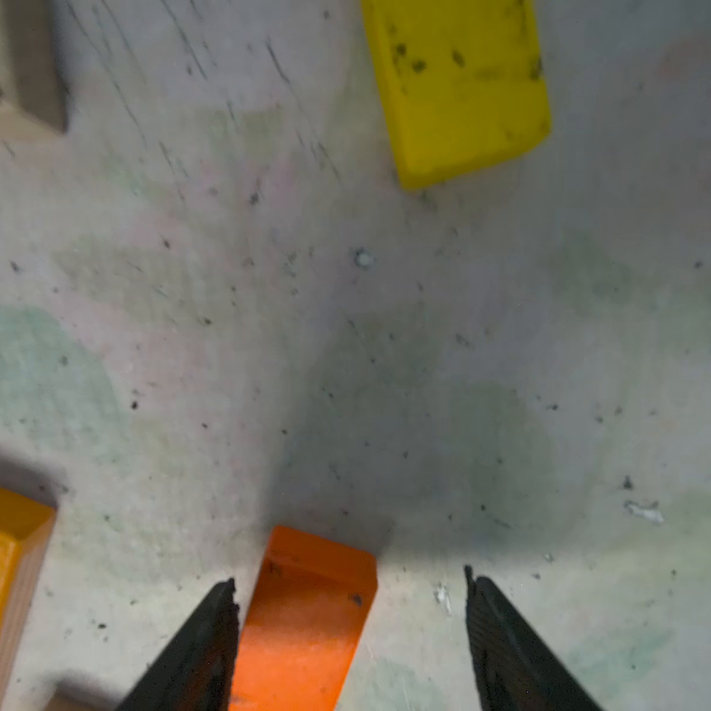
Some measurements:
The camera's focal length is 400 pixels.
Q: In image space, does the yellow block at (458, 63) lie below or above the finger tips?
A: In the image, the yellow block at (458, 63) is above the finger tips.
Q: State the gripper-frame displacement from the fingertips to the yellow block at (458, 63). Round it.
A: Getting the fingertips onto the yellow block at (458, 63) requires moving 2cm right, 10cm up and 3cm forward.
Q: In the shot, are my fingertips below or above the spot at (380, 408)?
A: The fingertips appear below the spot at (380, 408) in the shot.
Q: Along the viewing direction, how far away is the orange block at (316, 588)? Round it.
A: In this image, the depth of the orange block at (316, 588) is roughly 10cm.
